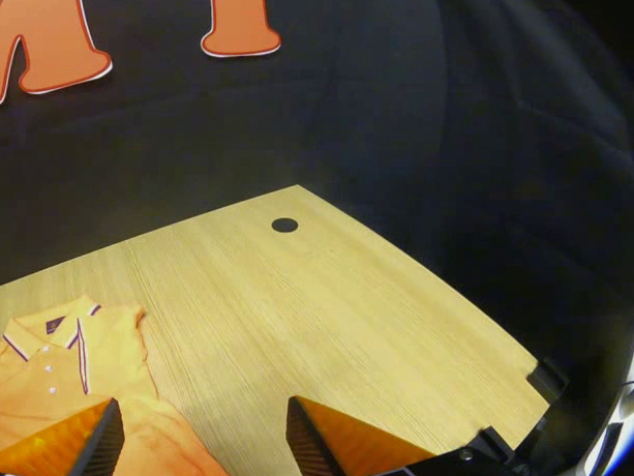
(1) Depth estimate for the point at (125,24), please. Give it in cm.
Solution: Maybe 34.9 centimetres.
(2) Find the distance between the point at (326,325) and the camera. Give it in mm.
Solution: It's roughly 445 millimetres from the lens.
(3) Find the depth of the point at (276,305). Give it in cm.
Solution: Estimated at 47.2 centimetres.
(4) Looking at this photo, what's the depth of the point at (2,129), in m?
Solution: Roughly 0.311 metres.
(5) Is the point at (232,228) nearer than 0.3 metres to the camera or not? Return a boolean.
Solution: false
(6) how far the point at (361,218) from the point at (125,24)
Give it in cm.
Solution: Looks like 82.4 centimetres.
